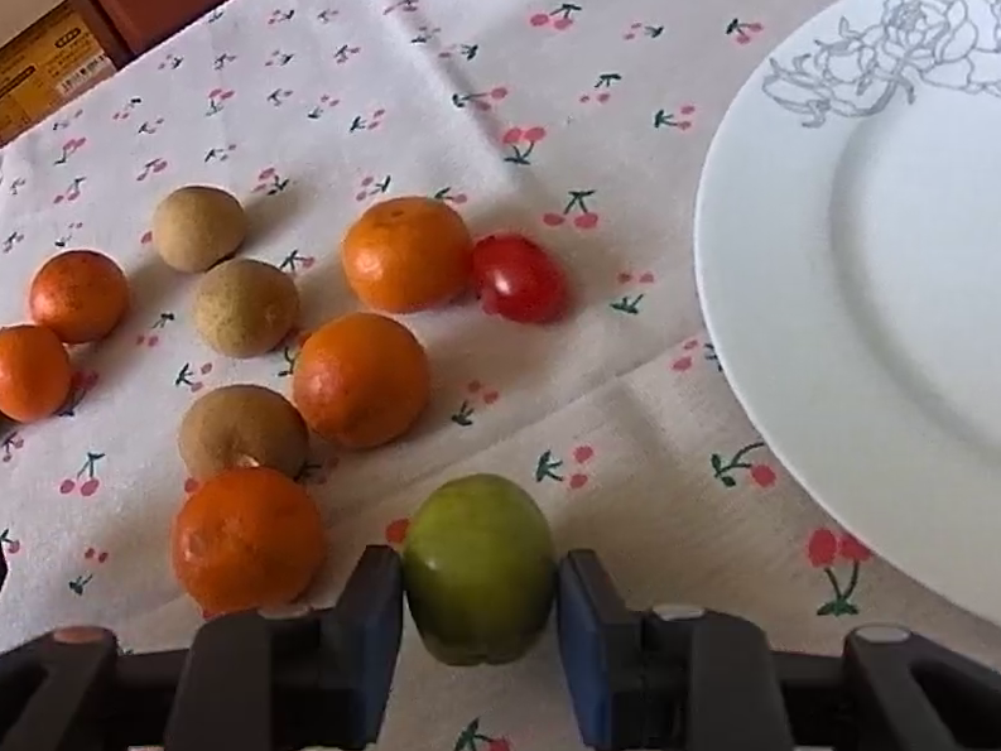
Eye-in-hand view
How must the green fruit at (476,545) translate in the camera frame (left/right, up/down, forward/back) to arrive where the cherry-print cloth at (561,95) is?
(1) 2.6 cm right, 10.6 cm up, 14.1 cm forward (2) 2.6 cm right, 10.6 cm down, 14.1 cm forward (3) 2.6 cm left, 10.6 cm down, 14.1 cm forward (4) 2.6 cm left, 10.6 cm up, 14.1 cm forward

(1)

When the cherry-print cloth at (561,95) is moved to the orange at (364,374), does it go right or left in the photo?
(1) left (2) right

(1)

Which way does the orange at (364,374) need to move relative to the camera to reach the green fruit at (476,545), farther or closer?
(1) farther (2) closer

(2)

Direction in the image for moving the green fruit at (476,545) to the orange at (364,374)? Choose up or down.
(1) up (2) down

(1)

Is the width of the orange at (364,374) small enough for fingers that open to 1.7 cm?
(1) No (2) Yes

(1)

